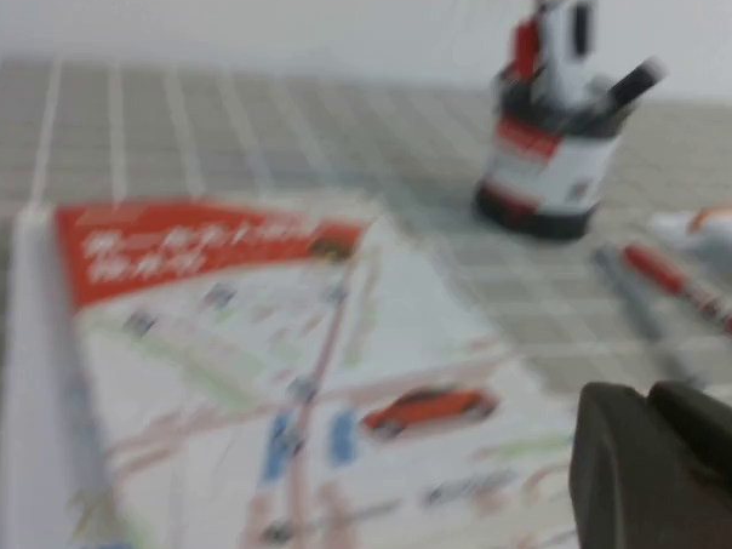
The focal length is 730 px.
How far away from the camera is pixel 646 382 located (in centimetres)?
37.5

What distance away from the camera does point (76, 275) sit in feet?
1.080

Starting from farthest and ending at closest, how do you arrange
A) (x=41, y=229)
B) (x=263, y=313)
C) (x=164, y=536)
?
(x=41, y=229) > (x=263, y=313) > (x=164, y=536)

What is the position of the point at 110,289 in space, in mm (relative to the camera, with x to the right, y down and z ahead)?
(-113, 6, 324)

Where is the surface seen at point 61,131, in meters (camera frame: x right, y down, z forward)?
(-0.223, -0.105, 0.541)

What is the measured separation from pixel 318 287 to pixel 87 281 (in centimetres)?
10.3

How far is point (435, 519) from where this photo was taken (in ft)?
0.778

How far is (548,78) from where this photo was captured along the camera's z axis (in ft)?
1.621

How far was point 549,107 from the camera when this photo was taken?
0.459 m

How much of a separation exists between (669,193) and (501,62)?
0.273 meters

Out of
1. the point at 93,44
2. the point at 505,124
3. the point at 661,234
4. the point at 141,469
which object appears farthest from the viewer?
the point at 93,44

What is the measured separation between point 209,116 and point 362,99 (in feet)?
0.523

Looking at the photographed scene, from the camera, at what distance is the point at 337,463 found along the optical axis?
0.252 m

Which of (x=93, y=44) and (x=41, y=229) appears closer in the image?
(x=41, y=229)

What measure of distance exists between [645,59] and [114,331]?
28.93 inches

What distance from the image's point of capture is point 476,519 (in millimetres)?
240

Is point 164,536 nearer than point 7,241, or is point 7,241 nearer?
point 164,536

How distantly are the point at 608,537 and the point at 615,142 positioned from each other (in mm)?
426

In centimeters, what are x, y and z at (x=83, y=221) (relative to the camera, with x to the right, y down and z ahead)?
(-14.2, -2.7, 36.9)

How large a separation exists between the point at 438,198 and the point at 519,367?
24.1cm

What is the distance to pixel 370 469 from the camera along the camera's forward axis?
25.2cm

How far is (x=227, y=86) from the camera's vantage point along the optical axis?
67.4 centimetres

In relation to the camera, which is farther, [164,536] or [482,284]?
[482,284]
